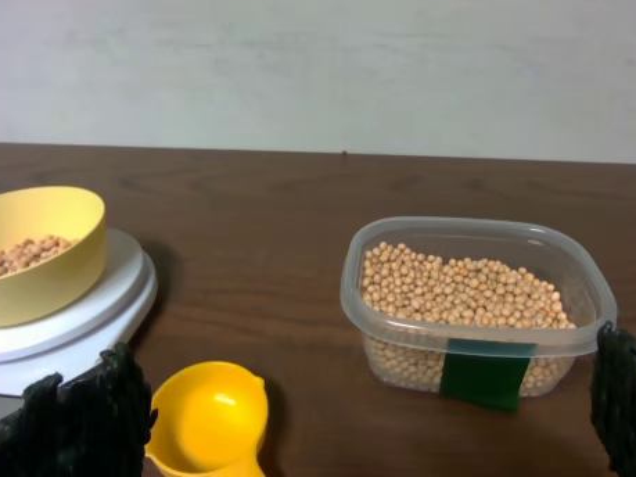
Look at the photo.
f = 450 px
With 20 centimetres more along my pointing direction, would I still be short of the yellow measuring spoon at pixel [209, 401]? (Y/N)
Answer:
N.
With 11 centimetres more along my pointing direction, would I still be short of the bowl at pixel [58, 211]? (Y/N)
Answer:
Y.
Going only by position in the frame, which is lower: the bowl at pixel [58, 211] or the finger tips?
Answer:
In the frame, the finger tips appear lower than the bowl at pixel [58, 211].
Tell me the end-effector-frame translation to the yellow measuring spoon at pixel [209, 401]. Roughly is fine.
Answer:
The gripper should go 3 inches to the left, 5 inches down and 5 inches forward.
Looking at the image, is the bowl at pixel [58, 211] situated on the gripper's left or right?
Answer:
Left for the bowl at pixel [58, 211].
